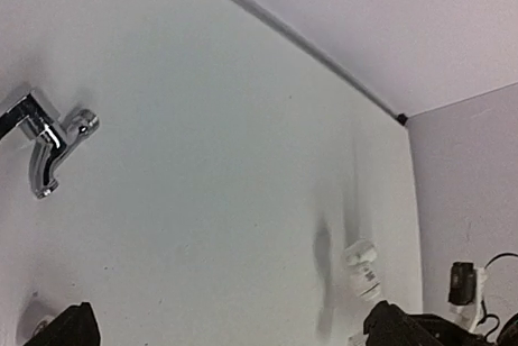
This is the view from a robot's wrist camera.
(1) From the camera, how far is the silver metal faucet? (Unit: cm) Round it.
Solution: approx. 24cm
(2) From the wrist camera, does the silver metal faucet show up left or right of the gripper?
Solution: left
